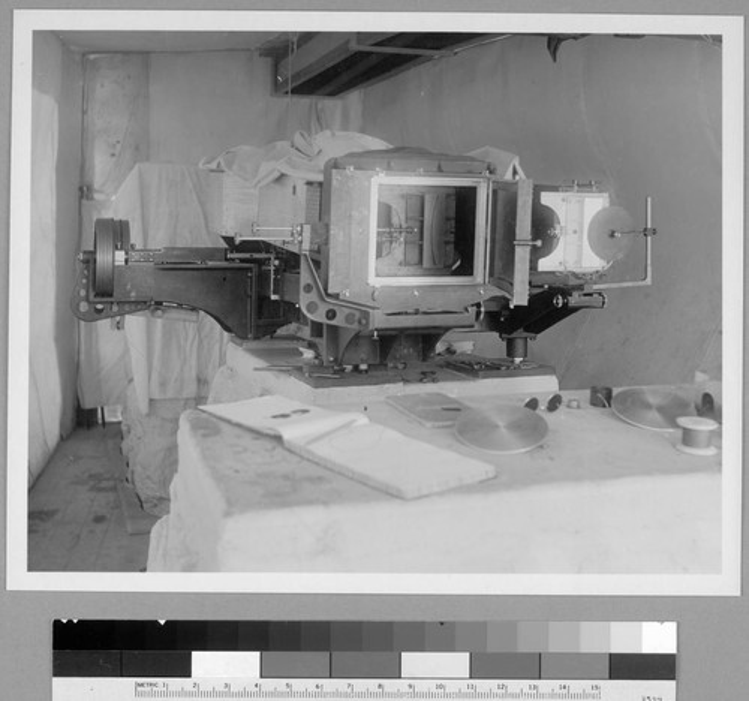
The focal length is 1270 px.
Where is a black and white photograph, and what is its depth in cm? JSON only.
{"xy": [373, 304], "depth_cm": 42.6}
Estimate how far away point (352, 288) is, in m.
0.42
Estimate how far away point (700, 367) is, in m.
0.39
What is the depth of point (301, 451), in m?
0.35
